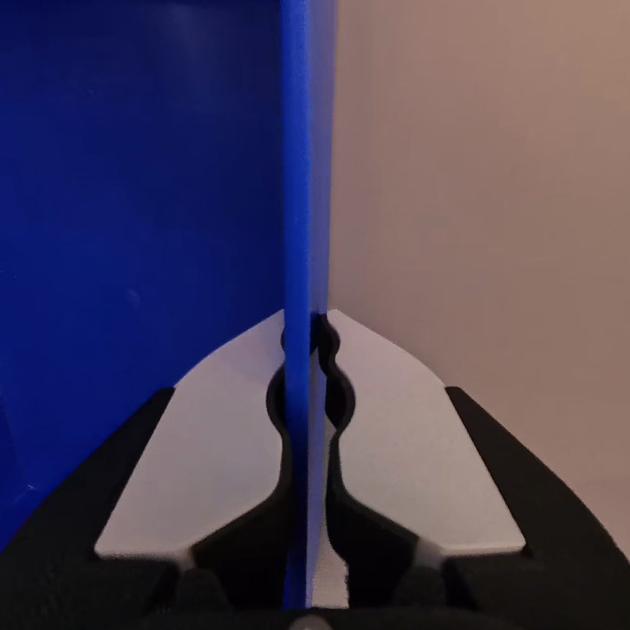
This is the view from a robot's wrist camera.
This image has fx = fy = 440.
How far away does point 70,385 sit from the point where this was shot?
22.6 cm.

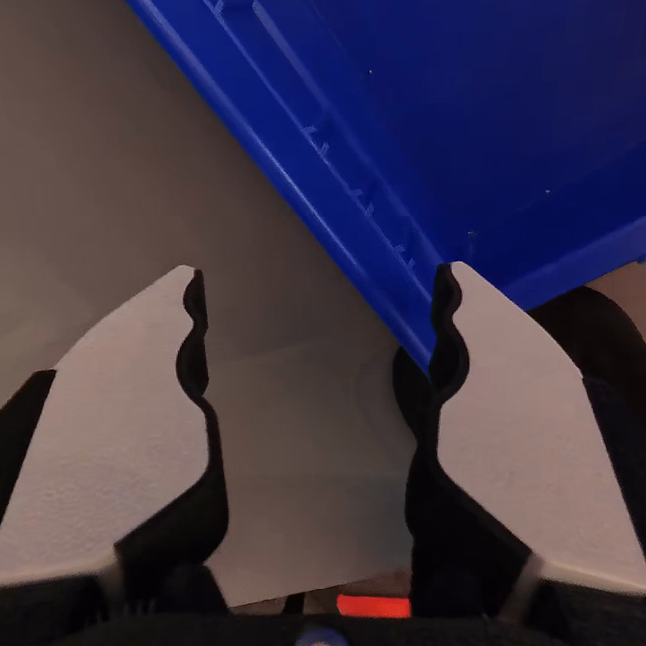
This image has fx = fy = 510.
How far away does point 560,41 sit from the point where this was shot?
18.5 cm.

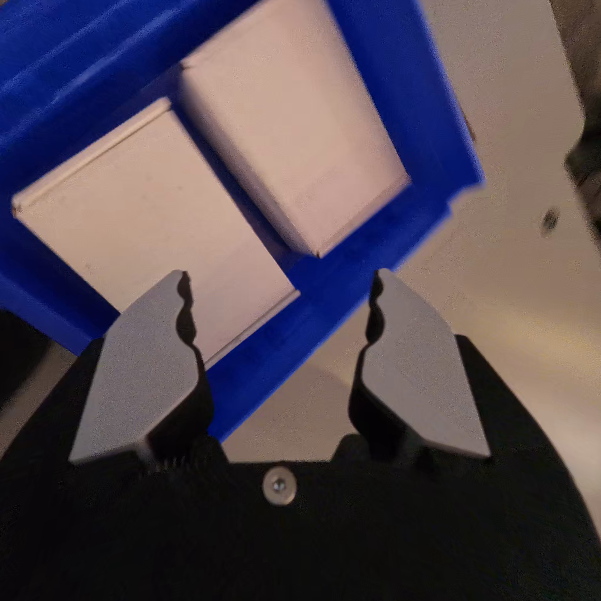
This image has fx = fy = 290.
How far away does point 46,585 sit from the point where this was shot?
4.0 cm.

